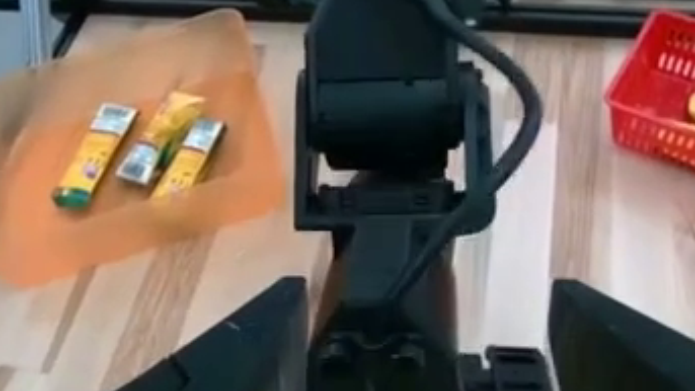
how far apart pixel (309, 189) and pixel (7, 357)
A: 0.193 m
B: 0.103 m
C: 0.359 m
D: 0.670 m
C: 0.359 m
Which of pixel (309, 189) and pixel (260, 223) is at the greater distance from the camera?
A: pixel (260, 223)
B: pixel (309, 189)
A: pixel (260, 223)
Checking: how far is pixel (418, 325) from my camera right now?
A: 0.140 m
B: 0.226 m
B: 0.226 m
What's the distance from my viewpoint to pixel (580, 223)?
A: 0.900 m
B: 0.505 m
B: 0.505 m
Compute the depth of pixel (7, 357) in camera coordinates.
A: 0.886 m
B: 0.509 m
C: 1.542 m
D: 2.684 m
B: 0.509 m
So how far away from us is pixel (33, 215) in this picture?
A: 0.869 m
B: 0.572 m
B: 0.572 m
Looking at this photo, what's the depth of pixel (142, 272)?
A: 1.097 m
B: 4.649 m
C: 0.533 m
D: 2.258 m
C: 0.533 m
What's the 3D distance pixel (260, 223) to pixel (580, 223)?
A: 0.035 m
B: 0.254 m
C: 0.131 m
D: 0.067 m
B: 0.254 m
